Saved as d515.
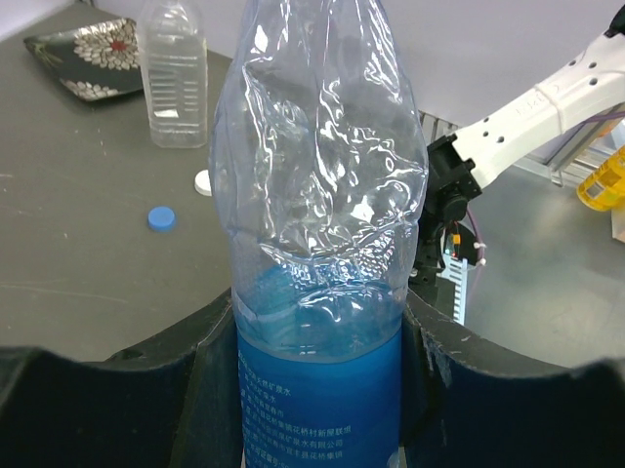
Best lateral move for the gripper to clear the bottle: right.
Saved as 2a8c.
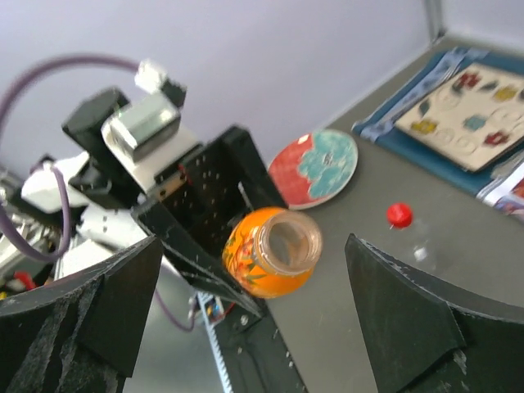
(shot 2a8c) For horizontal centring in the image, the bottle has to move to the left.
